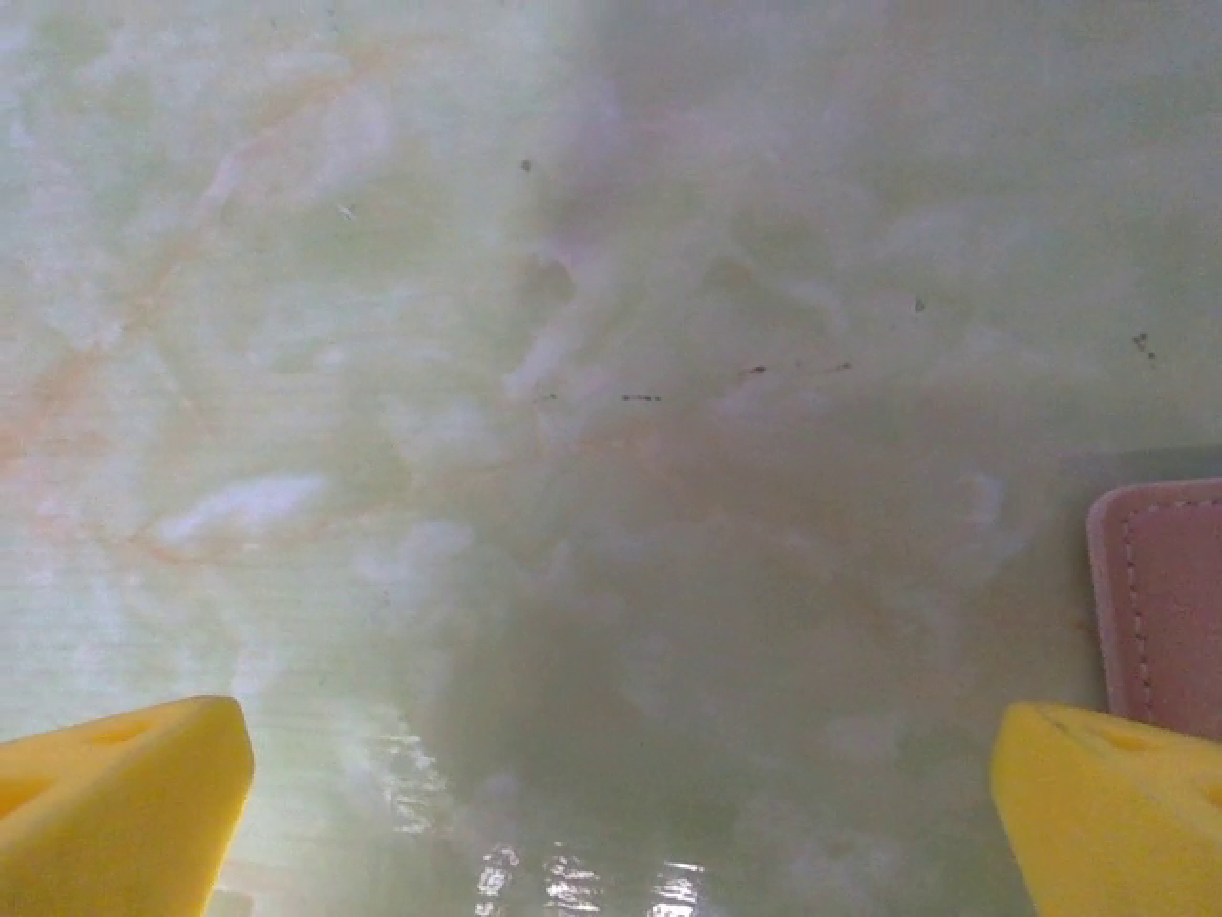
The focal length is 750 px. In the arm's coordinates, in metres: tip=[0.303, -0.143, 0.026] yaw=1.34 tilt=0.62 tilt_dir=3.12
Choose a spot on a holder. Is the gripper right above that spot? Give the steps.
Holder: at (1165, 602)
Spot straight below the gripper: (633, 673)
Gap right in the picture ≈ 0.070 m
Gap up in the picture ≈ 0.012 m
Picture right, in the arm's axes = (cos(yaw), sin(yaw)) = (cos(1.34), sin(1.34)) = (0.229, 0.973)
Picture up, in the arm's axes = (-sin(yaw), cos(yaw)) = (-0.973, 0.229)
Move = gap right · picture right + gap up · picture up = 0.070 · (0.229, 0.973) + 0.012 · (-0.973, 0.229) = (0.004, 0.071) m
Target = tip + move = (0.303, -0.143) + (0.004, 0.071) = (0.307, -0.072) m
Distance to move = √(0.004² + 0.071²) = 0.071 m
Lined up (within 0.02 m)? 0.071 ≥ 0.02, so no
